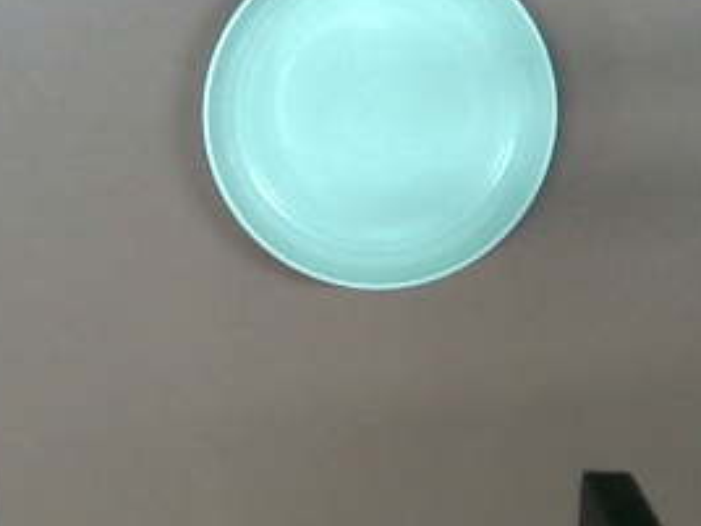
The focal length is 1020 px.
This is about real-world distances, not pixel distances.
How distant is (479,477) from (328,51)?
25.3 centimetres

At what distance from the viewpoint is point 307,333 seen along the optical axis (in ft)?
1.853

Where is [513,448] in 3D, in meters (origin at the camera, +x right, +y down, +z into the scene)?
(0.091, 0.102, 0.583)

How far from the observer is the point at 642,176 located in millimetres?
540

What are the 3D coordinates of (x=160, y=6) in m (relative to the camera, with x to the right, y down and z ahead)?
(-0.099, -0.134, 0.518)

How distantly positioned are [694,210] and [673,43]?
0.091m

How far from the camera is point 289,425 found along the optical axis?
0.578 m

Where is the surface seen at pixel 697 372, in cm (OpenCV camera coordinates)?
(19.1, 5.9, 57.0)

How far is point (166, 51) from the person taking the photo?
52.5 centimetres

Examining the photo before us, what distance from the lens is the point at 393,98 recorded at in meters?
0.530

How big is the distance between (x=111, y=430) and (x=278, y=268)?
0.132 meters

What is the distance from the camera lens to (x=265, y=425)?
0.577 meters

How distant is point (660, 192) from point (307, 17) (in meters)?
0.210

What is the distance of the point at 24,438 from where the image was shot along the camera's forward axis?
0.578m

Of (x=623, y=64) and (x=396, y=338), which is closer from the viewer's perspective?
(x=623, y=64)

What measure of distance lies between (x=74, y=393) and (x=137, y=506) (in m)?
0.074

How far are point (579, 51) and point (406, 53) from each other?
0.091 meters

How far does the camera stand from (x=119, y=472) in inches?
23.00

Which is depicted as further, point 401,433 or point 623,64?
point 401,433

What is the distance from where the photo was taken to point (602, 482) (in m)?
0.137
